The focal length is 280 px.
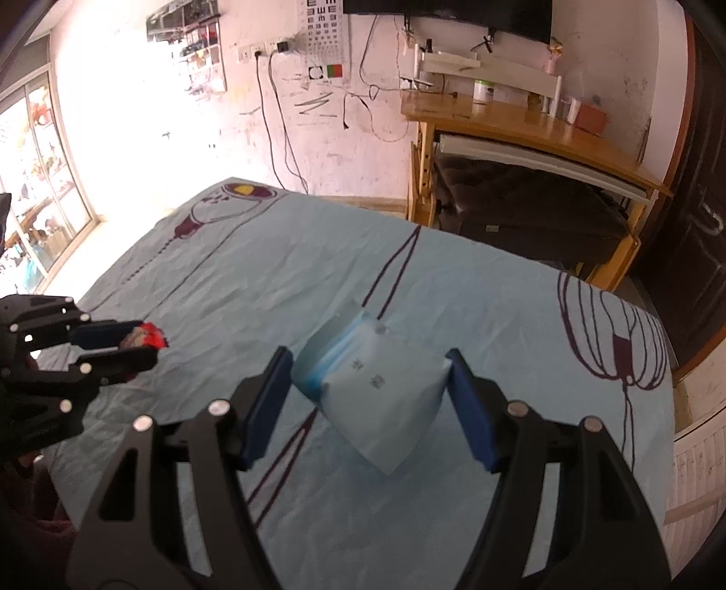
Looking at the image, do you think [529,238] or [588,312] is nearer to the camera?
[588,312]

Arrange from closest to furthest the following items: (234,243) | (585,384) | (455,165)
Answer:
(585,384), (234,243), (455,165)

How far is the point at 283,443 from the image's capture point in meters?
0.125

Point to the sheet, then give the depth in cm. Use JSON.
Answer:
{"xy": [318, 263], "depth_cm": 21.5}

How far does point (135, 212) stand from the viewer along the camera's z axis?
175.8 cm

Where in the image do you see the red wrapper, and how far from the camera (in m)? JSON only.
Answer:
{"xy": [152, 338], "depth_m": 0.130}

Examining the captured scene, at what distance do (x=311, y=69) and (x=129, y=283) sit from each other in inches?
53.53

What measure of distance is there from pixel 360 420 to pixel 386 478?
0.048 meters

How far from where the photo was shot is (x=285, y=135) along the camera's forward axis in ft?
4.337

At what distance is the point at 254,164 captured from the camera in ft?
4.779

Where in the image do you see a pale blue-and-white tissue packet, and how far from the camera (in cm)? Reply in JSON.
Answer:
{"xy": [381, 395], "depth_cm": 10.0}

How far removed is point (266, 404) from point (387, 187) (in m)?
1.533

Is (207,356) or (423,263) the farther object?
(423,263)

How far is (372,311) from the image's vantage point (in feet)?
0.603

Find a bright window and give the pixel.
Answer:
(41, 173)

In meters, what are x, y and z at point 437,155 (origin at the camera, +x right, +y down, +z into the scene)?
(0.291, -0.549, 1.061)

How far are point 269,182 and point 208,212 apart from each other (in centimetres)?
142.7

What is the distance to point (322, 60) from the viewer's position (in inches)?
40.01

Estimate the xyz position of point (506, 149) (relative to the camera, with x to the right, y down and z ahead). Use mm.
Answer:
(405, -399, 676)

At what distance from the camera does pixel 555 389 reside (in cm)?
13.9

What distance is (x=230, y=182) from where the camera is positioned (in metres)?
0.331
